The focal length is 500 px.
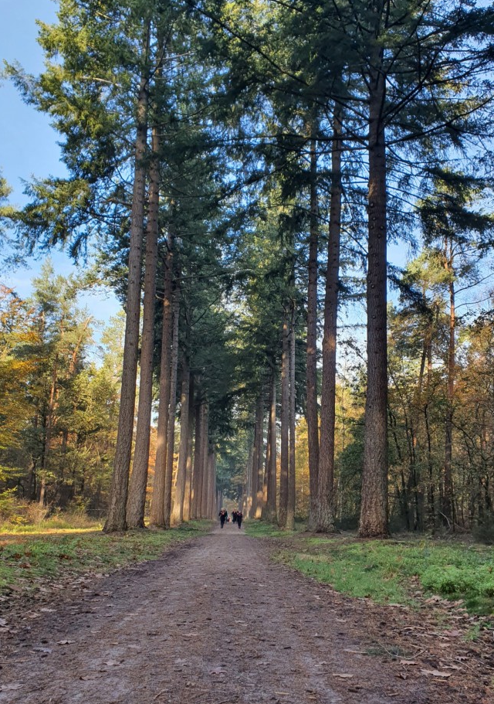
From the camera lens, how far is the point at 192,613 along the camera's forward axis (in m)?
5.58

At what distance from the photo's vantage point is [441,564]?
7185 millimetres

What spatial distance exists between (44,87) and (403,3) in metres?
9.93

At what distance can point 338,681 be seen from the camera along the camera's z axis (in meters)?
3.50

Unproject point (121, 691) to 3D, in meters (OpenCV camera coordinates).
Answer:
(-0.80, 2.16, 3.18)

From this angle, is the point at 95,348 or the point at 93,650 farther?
the point at 95,348

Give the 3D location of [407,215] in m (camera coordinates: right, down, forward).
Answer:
(4.37, -3.70, 13.46)

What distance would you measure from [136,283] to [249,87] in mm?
6512

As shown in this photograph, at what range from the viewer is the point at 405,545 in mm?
9662

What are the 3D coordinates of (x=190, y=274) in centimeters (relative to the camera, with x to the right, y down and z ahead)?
(-256, -349, 2224)

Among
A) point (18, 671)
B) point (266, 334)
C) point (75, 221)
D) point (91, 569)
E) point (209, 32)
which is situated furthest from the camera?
point (266, 334)

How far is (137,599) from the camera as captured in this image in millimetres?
6350

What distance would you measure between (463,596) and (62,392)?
30288 millimetres

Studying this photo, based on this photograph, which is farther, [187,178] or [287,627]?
[187,178]

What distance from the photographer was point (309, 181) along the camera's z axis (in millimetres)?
12570

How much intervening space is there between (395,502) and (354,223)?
53.2ft

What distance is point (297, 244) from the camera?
69.9 ft

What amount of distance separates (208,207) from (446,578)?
10088 mm

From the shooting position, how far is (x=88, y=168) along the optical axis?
49.2 ft

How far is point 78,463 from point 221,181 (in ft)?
85.7

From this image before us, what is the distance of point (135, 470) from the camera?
1649cm

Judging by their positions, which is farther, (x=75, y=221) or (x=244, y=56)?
(x=75, y=221)

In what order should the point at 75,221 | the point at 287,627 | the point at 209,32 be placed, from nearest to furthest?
1. the point at 287,627
2. the point at 209,32
3. the point at 75,221
